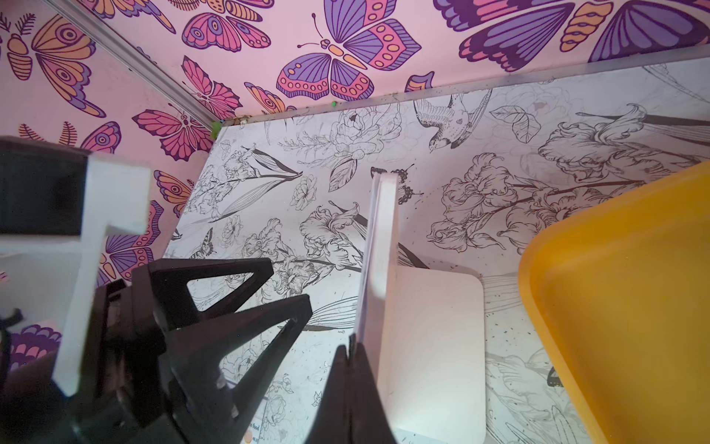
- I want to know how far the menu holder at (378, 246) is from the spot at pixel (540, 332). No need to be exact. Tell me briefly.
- 17 centimetres or so.
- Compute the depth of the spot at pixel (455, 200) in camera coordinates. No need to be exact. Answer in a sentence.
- That's 32 centimetres.
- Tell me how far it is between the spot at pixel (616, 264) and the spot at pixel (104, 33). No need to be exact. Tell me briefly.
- Around 89 centimetres, point to point.
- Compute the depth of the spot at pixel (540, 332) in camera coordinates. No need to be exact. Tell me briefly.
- Roughly 18 centimetres from the viewpoint.
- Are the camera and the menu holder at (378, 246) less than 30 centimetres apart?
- Yep.
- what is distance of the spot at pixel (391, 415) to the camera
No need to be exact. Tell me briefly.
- Roughly 27 centimetres.
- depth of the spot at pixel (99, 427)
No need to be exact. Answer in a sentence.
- I'd say 9 centimetres.
